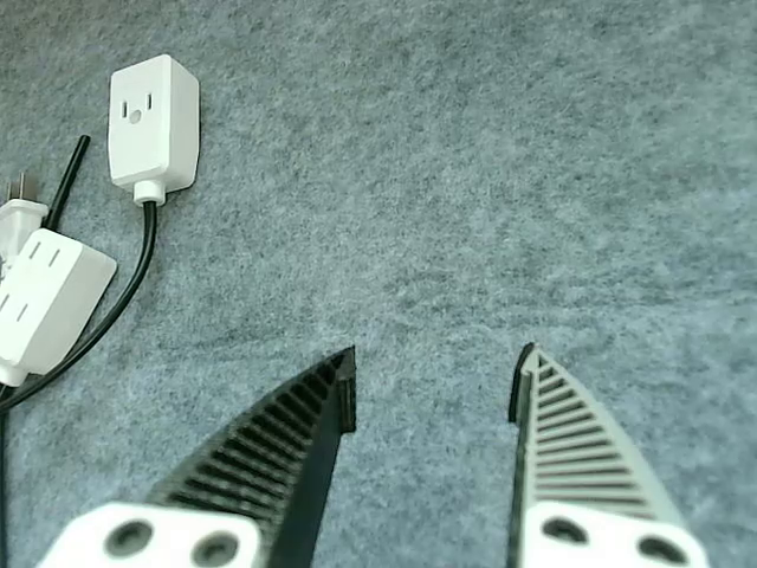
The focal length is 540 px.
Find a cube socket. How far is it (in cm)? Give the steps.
Location: (151, 124)
Endpoints: (154, 57), (154, 200)
Apparent size = 200 − 57 = 143 px
Real size ≈ 5.6 cm
Depth = focal length × real size / apparent size = 540 × 5.6 / 143 = 21.1 cm
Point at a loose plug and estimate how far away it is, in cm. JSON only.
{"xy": [18, 218], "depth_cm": 21.5}
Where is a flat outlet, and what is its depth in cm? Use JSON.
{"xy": [47, 297], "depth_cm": 18.7}
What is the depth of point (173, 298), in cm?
19.0
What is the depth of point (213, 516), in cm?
7.8
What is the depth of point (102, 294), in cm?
20.2
